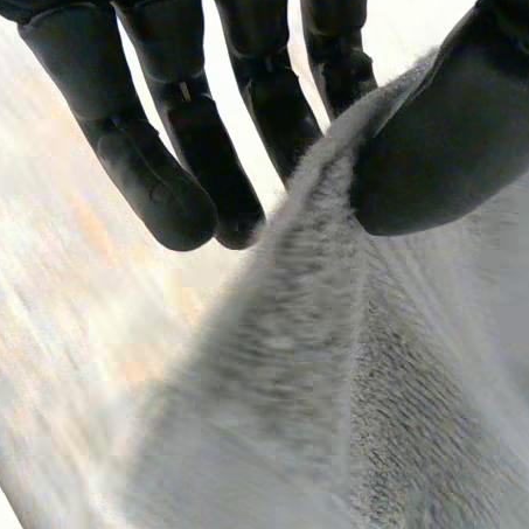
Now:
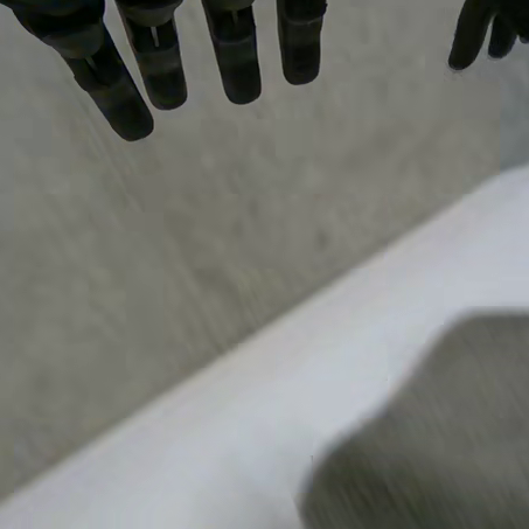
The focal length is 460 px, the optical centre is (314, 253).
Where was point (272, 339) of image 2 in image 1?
out of view
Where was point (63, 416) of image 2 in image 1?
out of view
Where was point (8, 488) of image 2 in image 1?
out of view
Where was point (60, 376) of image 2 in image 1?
out of view
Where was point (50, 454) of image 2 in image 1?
out of view
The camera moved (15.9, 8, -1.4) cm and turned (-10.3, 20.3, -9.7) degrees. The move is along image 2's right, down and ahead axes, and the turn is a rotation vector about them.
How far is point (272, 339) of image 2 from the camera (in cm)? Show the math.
Match in image 1: out of view, so can't triangulate
Estimated depth ~ 59.0 cm
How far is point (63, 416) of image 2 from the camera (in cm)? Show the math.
Match in image 1: out of view, so can't triangulate
Estimated depth ~ 55.2 cm
